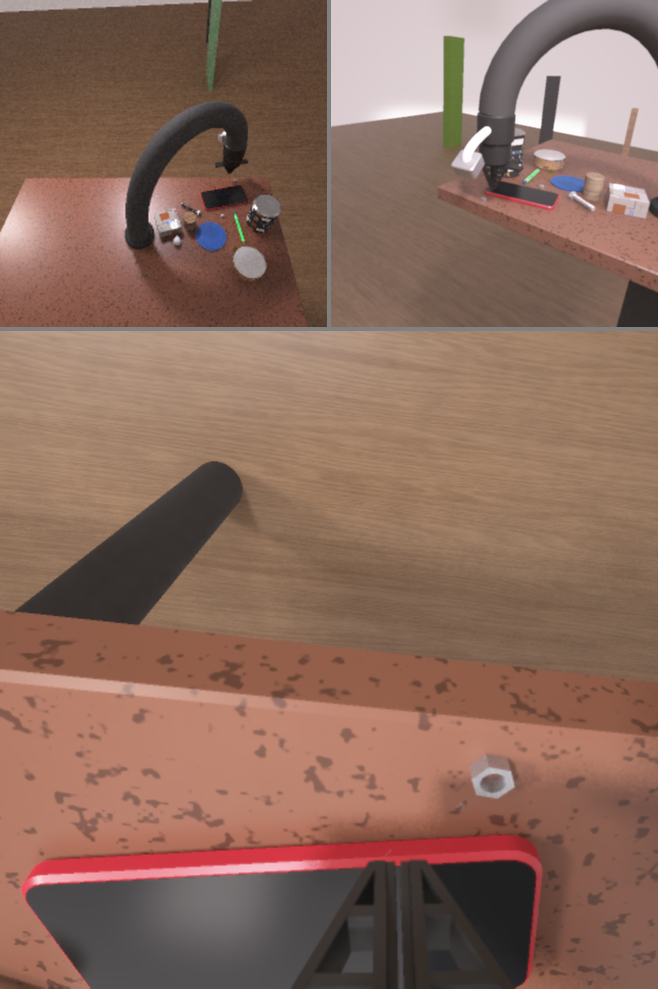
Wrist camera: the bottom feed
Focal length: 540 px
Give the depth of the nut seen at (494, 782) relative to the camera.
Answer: That's 5.2 inches.
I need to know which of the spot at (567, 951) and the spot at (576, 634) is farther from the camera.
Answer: The farther one is the spot at (576, 634).
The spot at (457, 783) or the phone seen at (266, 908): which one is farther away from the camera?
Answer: The phone seen at (266, 908) lies farther out.
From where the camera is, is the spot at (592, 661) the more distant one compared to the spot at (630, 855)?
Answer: yes
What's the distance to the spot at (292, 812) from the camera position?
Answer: It's about 5.8 inches away.
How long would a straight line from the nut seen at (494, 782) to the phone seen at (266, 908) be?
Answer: It comes to 3.0 inches.
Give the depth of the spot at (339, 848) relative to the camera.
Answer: 5.9 inches, roughly.
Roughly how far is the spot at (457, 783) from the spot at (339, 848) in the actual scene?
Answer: About 1.5 inches.
